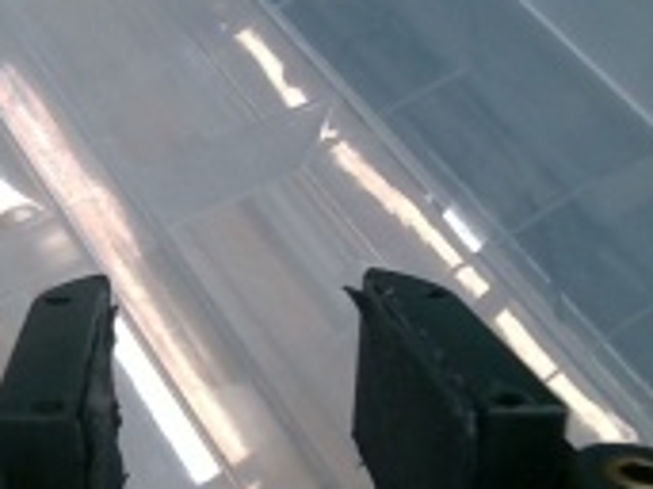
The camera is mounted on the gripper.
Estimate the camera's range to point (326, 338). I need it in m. 0.320m.
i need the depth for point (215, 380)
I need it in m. 0.296m.
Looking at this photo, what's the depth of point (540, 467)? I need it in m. 0.077m.
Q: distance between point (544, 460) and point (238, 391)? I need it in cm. 22.7cm.
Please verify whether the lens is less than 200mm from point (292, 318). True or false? False.
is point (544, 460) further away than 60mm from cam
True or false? True.
